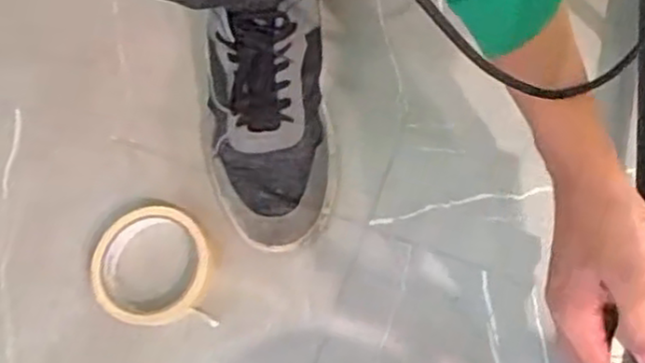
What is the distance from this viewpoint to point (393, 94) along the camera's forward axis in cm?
62.9

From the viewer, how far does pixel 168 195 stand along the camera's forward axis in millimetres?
643

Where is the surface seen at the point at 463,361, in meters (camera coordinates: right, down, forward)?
(0.117, 0.146, 0.568)

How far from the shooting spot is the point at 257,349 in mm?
603

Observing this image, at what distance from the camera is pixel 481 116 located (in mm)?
607

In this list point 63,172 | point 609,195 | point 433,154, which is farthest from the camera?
point 63,172

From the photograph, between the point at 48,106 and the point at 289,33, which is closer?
the point at 289,33

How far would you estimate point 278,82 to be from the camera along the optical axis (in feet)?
1.87

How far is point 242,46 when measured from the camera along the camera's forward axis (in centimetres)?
56.0

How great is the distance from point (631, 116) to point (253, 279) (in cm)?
34.5

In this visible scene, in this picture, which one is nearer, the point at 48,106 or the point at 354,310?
the point at 354,310

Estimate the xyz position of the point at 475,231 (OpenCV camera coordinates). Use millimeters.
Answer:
(132, 43, 587)

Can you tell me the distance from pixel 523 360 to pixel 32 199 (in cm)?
45.1

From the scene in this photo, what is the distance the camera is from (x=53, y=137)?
683 millimetres

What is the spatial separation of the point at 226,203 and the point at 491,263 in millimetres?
231

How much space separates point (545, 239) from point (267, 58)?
0.28 meters

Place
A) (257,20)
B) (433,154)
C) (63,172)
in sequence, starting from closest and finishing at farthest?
(257,20) → (433,154) → (63,172)

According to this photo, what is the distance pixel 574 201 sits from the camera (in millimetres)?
396

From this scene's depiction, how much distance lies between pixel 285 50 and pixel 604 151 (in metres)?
0.28

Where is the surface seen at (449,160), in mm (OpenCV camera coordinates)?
(114, -18, 605)

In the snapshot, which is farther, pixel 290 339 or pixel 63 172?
pixel 63 172

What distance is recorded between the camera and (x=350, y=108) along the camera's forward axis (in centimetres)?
62.8

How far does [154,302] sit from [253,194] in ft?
0.41
